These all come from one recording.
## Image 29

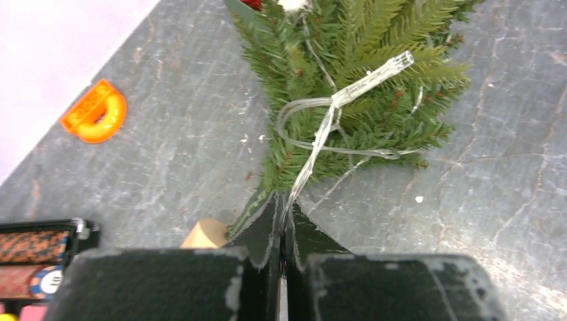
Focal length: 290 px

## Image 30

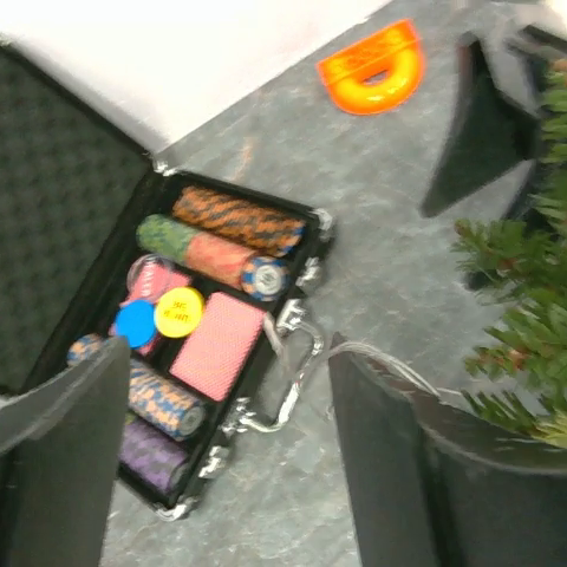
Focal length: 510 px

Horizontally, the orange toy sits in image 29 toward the left.
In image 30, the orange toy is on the right.
